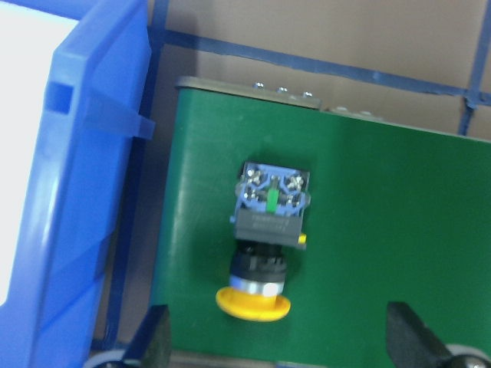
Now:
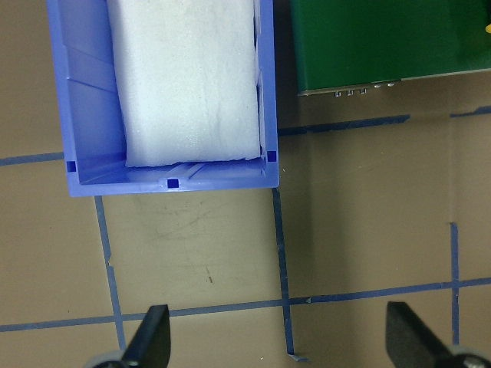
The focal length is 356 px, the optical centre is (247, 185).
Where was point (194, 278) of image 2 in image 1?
out of view
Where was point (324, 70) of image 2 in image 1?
[195, 323]
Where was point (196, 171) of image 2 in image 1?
out of view
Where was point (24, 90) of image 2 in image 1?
out of view
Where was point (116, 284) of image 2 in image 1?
out of view
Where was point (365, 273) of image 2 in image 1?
out of view
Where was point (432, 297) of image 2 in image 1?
out of view
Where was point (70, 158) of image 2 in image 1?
out of view
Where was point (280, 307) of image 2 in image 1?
out of view
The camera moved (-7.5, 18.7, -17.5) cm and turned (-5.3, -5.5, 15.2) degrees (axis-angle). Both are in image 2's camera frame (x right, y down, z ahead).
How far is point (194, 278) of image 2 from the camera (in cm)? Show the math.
Match in image 1: out of view, so can't triangulate
Depth: about 49.8 cm
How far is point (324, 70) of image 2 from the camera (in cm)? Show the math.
Match in image 1: (195, 323)
Lens distortion: small
With the camera's turn undone = (195, 323) rotated by (5.3, 5.5, -15.2) degrees = (262, 290)
Disparity in y = 290 - 70 = 220 px
Pixels from centre = 290 - 185 = 105 px
Depth = (focal length * move down - pixels from centre * move ahead) / disparity = (356 * 18.7 - 105 * (-17.5)) / 220 = (6657.2 - (-1837.5)) / 220 = 8494.7 / 220 = 38.6 cm
